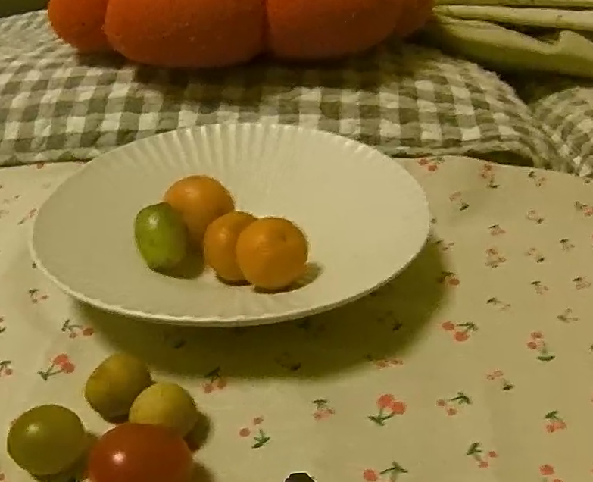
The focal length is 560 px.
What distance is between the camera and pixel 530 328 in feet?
0.905

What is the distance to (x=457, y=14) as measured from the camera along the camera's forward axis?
57.3cm

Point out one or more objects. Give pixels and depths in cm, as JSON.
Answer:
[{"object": "red tomato", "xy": [142, 472], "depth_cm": 16.9}, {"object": "green grape-like fruit", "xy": [48, 439], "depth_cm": 18.9}, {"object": "white plate", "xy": [365, 191], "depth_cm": 33.6}, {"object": "checked blanket", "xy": [48, 107], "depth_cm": 44.0}]

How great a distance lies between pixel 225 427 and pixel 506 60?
50.9 cm

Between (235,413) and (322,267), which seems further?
(322,267)

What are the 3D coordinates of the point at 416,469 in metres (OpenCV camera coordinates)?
(0.049, 0.085, 0.203)

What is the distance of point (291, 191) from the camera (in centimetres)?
35.9

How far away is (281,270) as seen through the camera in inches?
10.29

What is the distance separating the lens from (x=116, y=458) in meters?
0.173

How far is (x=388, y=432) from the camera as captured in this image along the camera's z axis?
0.218 m

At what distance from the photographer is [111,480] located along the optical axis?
169 mm

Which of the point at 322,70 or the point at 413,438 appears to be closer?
the point at 413,438

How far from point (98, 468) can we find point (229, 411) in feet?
0.215

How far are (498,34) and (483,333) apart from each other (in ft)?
1.312

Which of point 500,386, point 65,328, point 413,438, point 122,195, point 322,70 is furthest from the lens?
point 322,70

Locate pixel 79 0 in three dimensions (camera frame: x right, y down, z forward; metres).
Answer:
(-0.173, -0.216, 0.433)

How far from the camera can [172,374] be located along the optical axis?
0.241 m

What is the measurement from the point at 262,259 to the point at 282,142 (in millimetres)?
140
